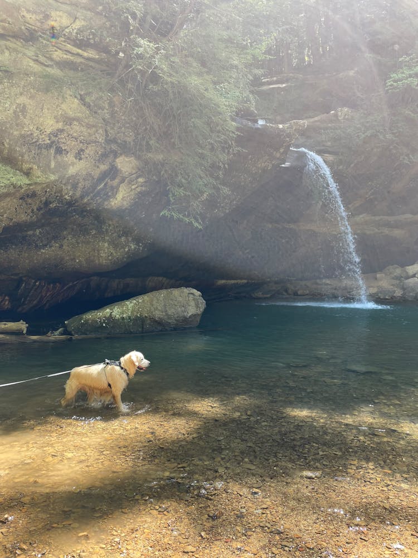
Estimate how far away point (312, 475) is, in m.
4.54
